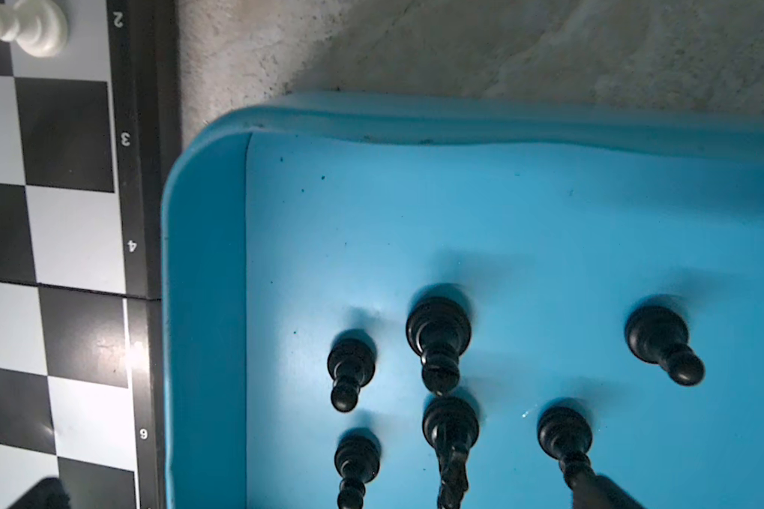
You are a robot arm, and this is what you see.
<question>If the robot kept only the right half of the image, would the white pawn at (x=31, y=22) still be visible?</question>
<answer>no</answer>
<question>Which way should the white pawn at (x=31, y=22) slide to get closer to the centre of the photo, right or left?</question>
<answer>right</answer>
